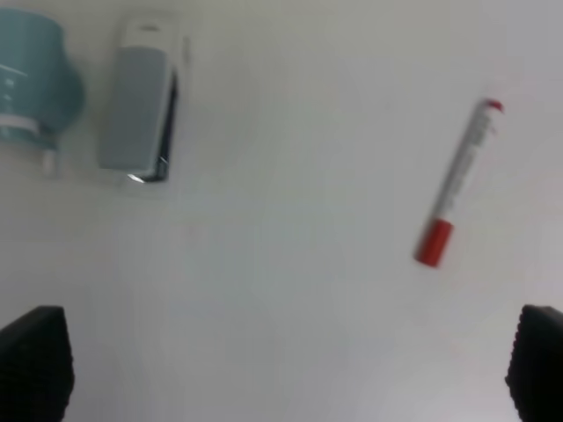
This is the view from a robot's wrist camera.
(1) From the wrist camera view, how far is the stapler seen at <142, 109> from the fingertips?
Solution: 282 mm.
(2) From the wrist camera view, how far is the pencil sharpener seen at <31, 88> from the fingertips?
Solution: 318 mm.
